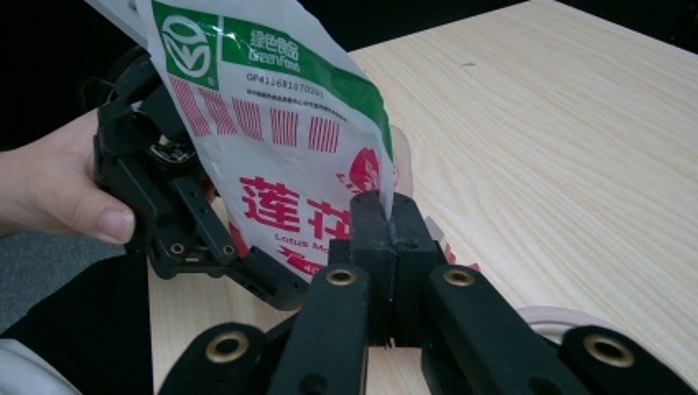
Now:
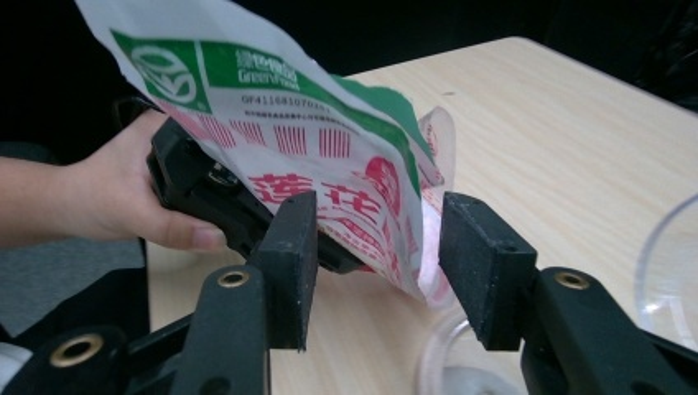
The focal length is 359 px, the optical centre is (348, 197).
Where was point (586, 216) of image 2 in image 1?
[630, 196]
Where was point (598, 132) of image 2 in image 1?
[640, 100]
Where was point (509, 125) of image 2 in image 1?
[537, 97]
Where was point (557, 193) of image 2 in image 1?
[594, 171]
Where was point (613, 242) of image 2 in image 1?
[662, 226]
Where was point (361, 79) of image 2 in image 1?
[371, 52]
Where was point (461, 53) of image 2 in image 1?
[481, 19]
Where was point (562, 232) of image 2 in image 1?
[602, 216]
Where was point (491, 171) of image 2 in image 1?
[518, 149]
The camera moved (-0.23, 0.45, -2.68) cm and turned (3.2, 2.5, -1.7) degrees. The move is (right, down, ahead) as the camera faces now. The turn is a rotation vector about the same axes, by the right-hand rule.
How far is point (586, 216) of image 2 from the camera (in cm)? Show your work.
In image 1: (630, 196)
Lens distortion: small
Without the rotation = (630, 196) rotated by (-3.2, -2.5, 1.7) degrees = (606, 224)
Disparity in x = 606 - 586 = 20 px
Pixels from centre = 606 - 348 = 258 px
Depth = (focal length * move right - pixels from centre * move ahead) / disparity = (359 * (-0.23) - 258 * (-2.68)) / 20 = (-82.57 - (-691.44)) / 20 = 608.87 / 20 = 30.4 cm
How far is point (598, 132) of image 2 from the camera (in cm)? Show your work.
In image 1: (640, 100)
Lens distortion: small
Without the rotation = (640, 100) rotated by (-3.2, -2.5, 1.7) degrees = (614, 132)
Disparity in x = 614 - 598 = 16 px
Pixels from centre = 614 - 348 = 266 px
Depth = (focal length * move right - pixels from centre * move ahead) / disparity = (359 * (-0.23) - 266 * (-2.68)) / 16 = (-82.57 - (-712.88)) / 16 = 630.31 / 16 = 39.4 cm
